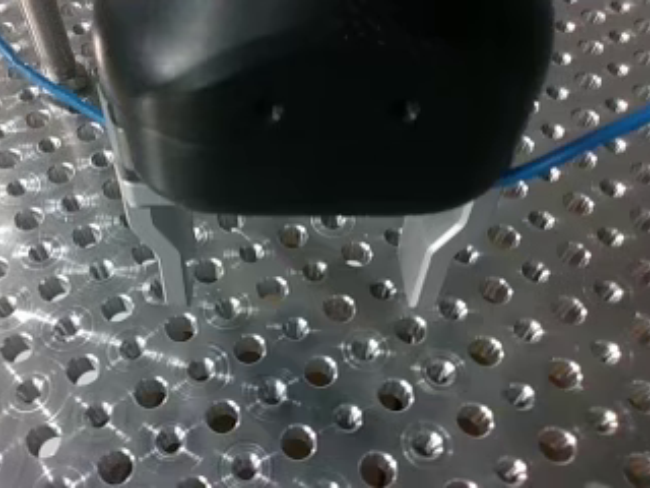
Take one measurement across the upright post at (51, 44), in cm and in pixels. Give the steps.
True size ≈ 1.1 cm
Opposite edges: (37, 50), (67, 38)
Apparent size = √((67 - 37)² + (50 - 38)²) = 32 px
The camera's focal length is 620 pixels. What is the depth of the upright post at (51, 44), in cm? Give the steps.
Depth = focal length · true size / apparent size = 620 · 1.1 / 32 = 21.3 cm
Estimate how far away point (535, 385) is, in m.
0.161
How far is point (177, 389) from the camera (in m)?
0.162
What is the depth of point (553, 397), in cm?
15.9
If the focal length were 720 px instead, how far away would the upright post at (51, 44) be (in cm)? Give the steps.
Depth = focal length · true size / apparent size = 720 · 1.1 / 32 = 24.8 cm
